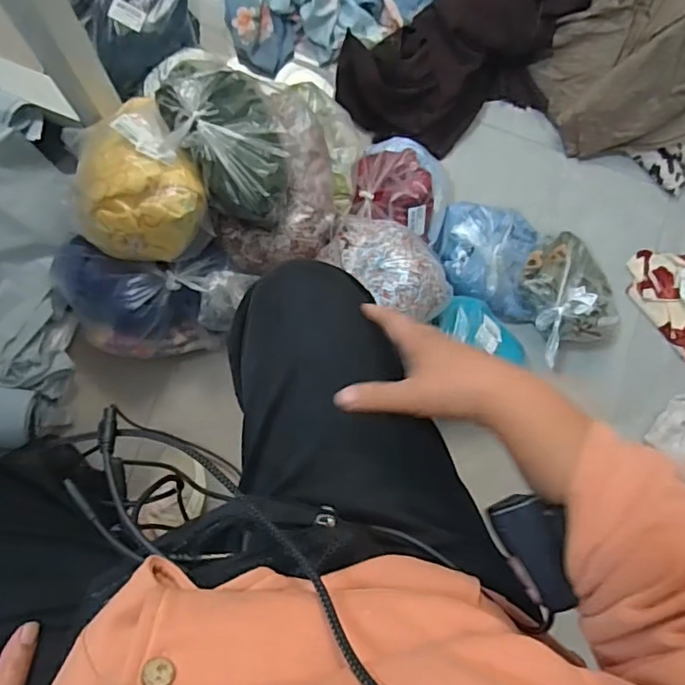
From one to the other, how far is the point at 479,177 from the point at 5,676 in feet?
3.23

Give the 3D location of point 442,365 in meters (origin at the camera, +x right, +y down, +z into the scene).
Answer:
(0.071, 0.018, 0.405)

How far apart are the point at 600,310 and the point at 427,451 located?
58.0 centimetres

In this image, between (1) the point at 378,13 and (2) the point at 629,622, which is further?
(1) the point at 378,13

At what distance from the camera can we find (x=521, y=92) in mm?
1052

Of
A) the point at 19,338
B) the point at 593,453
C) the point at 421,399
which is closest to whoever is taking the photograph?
the point at 593,453

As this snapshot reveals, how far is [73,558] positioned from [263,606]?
270 millimetres

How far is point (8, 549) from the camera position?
45.4 centimetres

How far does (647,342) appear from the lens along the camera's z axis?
3.402ft

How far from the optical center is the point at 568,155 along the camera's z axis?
1068 millimetres

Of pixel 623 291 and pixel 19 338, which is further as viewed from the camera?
pixel 623 291

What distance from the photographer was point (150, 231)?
0.77 metres

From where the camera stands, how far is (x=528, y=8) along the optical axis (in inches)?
38.70

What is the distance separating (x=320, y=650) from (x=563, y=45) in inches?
41.44

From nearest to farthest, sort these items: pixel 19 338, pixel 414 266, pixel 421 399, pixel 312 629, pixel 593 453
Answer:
1. pixel 312 629
2. pixel 593 453
3. pixel 421 399
4. pixel 414 266
5. pixel 19 338

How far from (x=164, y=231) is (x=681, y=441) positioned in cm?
91.8

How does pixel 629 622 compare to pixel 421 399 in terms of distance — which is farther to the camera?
pixel 421 399

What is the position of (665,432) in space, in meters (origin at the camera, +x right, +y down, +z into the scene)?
(0.571, 0.162, 1.001)

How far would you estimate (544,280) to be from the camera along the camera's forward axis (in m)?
0.93

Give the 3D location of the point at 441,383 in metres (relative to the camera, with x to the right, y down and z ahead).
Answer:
(0.069, 0.030, 0.399)

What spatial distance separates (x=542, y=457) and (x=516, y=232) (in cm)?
71.5

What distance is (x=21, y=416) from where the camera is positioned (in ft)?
2.86

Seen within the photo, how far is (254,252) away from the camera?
0.87 m
